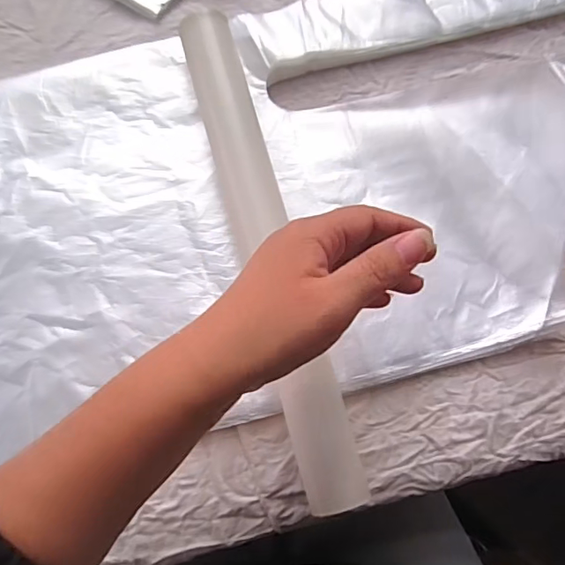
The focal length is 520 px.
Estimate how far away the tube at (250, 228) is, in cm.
36.8
